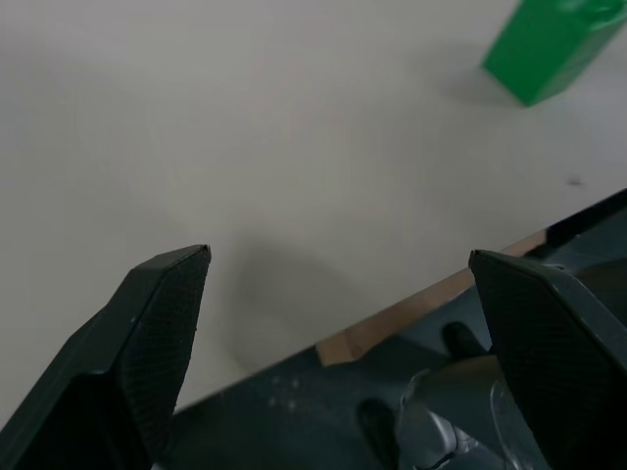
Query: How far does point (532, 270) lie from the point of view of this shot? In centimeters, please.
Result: Point (532, 270) sits about 7.6 centimeters away.
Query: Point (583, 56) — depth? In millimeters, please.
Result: Its depth is about 149 millimeters.
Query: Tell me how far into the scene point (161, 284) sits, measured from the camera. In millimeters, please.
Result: Roughly 70 millimeters.
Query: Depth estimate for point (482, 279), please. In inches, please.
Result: Looks like 3.8 inches.
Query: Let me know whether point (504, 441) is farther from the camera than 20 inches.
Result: nope
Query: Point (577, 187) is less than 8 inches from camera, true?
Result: yep
